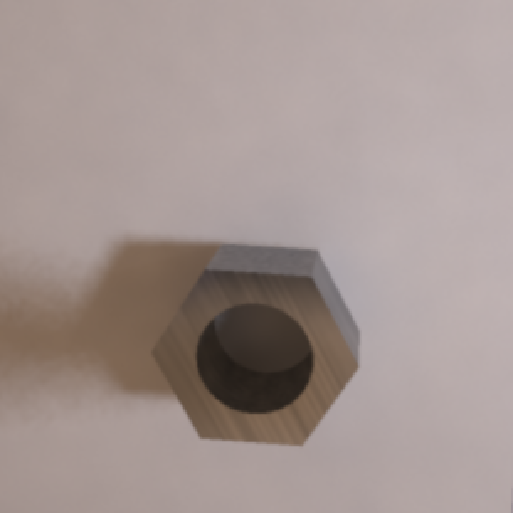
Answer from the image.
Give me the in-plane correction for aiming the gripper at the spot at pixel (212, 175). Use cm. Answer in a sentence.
The horizontal and vertical correction to target the spot at pixel (212, 175) is 1.1 centimetres left and 3.6 centimetres up.
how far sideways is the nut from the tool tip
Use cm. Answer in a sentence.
The side-to-side move that centers the gripper on the nut is 0.6 centimetres left.
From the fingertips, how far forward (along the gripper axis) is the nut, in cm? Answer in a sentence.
The axial distance from the jaws to the nut is 3.8 centimetres.
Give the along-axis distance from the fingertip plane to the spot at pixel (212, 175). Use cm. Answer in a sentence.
Counting only the direction the gripper points, the spot at pixel (212, 175) is ahead of the jaw tips by 4.5 centimetres.
